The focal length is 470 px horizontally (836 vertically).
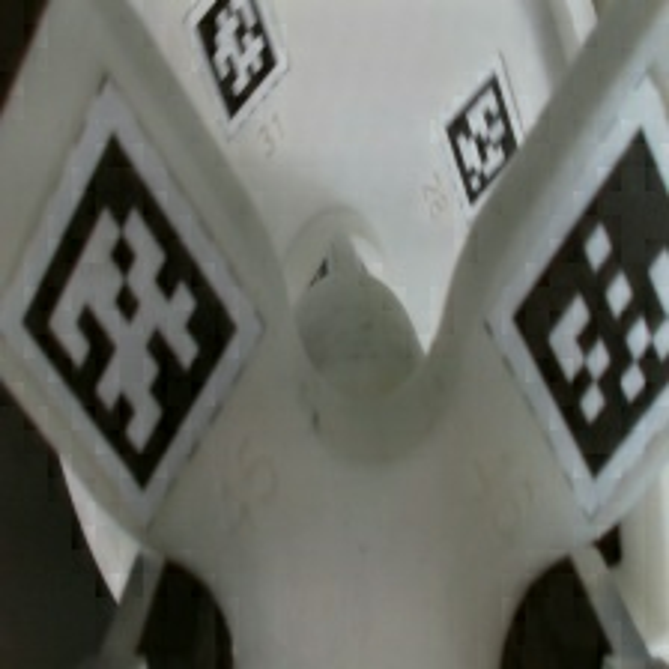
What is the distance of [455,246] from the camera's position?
17.7 centimetres

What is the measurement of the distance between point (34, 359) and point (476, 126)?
0.148m

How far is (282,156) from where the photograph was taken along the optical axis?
0.553 feet

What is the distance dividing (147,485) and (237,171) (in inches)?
4.48

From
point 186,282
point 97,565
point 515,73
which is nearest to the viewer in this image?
point 186,282

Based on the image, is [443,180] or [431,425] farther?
[443,180]

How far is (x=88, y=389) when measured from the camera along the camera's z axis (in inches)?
2.37

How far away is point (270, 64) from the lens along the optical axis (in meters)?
0.164

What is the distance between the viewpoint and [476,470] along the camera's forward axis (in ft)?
0.218

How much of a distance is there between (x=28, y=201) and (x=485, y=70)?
0.150m

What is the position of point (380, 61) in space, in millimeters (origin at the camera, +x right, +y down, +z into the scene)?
(15, -53, 166)

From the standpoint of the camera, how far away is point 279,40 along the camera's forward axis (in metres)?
0.163

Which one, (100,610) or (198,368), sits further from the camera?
(100,610)

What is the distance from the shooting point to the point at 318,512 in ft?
0.221

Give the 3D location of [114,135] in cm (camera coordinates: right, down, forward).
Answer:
(-2.6, -1.2, 5.4)

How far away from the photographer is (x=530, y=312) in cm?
6.1

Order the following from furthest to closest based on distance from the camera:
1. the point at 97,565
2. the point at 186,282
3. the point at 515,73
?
the point at 97,565 → the point at 515,73 → the point at 186,282

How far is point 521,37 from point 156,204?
0.487 feet

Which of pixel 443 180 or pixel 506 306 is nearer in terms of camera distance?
pixel 506 306

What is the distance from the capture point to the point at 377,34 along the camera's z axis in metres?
0.164

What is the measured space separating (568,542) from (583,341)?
1.8 cm

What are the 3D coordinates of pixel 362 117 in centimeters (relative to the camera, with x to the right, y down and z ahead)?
(0.8, -4.2, 16.8)

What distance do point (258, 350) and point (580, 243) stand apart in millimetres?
41
